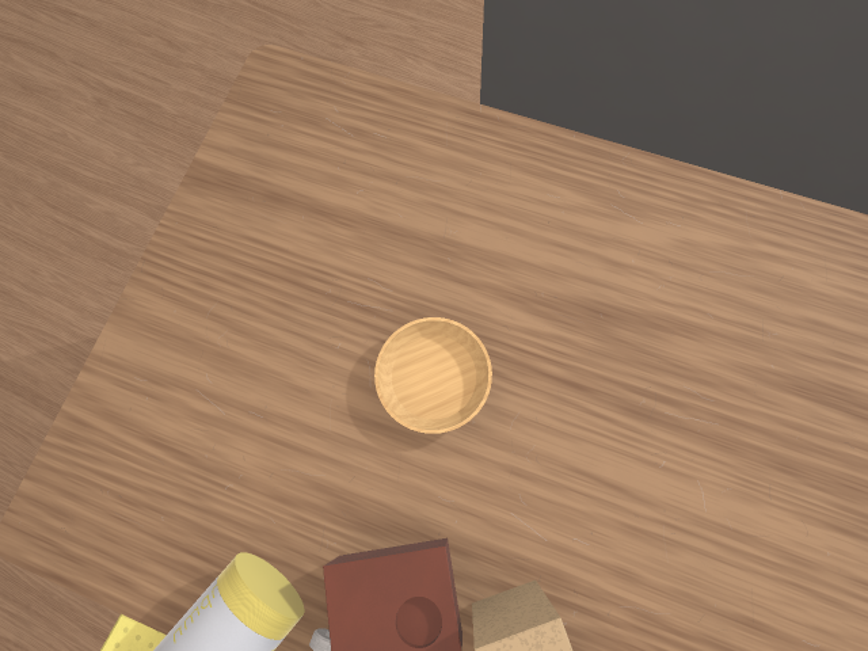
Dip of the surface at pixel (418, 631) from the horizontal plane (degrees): 0°
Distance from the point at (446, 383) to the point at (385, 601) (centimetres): 14.3 centimetres
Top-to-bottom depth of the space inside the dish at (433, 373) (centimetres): 1.1 centimetres
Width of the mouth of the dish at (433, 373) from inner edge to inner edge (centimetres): 7.6 centimetres
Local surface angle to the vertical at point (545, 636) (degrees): 90°
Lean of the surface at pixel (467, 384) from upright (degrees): 89°
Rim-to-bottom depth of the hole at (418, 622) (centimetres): 0.5 centimetres
